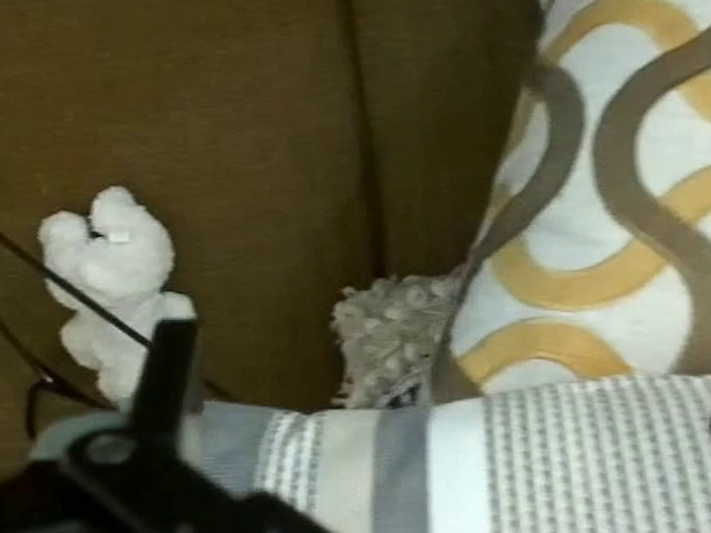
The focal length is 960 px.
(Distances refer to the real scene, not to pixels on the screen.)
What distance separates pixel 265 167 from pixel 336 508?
0.398m

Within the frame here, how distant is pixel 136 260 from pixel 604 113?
372 millimetres

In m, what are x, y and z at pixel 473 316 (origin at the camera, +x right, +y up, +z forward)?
(0.060, -0.026, 0.499)

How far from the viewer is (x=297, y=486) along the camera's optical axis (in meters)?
0.398

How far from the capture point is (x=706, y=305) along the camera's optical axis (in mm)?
455

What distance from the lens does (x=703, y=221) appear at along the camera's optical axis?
467 mm

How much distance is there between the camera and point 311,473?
1.318ft

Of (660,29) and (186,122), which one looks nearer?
(660,29)

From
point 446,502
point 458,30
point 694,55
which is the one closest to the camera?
point 446,502

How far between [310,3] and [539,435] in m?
0.417

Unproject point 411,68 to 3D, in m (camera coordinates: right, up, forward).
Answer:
(0.040, 0.147, 0.718)

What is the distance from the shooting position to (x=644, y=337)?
45.5cm

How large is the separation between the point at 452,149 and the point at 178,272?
0.794 ft

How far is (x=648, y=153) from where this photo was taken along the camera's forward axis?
1.596 ft

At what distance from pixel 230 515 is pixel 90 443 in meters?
0.027

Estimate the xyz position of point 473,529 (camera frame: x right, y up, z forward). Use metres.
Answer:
(0.045, -0.102, 0.378)

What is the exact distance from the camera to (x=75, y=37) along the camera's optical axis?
0.718 metres

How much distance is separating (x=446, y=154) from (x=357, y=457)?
1.245ft

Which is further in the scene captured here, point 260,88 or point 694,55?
point 260,88

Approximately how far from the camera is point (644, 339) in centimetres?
45.5

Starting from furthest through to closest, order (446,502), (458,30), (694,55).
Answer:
(458,30) > (694,55) > (446,502)

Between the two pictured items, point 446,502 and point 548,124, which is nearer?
point 446,502

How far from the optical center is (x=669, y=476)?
37.0 centimetres
